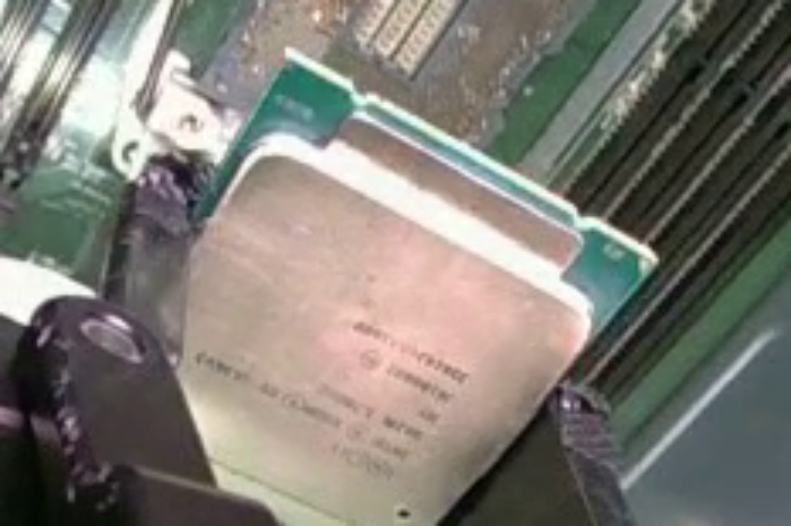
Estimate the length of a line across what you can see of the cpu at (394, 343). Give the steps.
Actual size ≈ 4.3 cm
Endpoints: (199, 230), (528, 421)
Size in pixels = √((528 − 199)² + (421 − 230)²) = 380 px
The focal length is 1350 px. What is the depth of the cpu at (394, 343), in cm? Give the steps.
Distance from the camera = focal length × actual size ÷ size in pixels = 1350 × 4.3 ÷ 380 = 15.3 cm
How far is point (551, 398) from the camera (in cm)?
14.9
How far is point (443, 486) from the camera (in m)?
0.158
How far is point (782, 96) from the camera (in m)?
0.234
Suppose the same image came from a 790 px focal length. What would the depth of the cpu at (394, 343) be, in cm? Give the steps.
Distance from the camera = focal length × actual size ÷ size in pixels = 790 × 4.3 ÷ 380 = 8.9 cm
